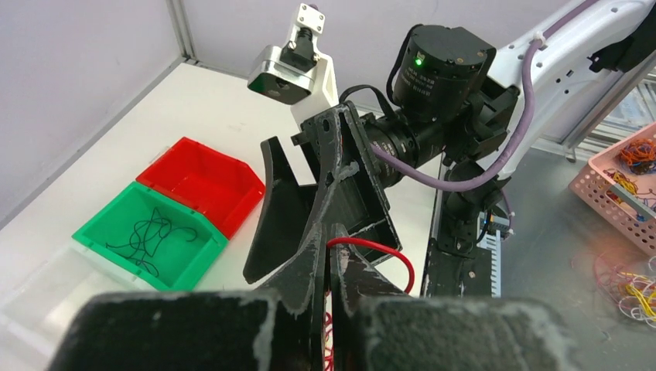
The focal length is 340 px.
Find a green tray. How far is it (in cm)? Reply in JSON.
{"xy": [155, 237], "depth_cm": 56.9}
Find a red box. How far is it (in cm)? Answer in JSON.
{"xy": [196, 175], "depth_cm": 65.7}
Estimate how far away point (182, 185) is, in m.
0.641
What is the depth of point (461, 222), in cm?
62.9
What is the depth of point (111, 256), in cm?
46.5
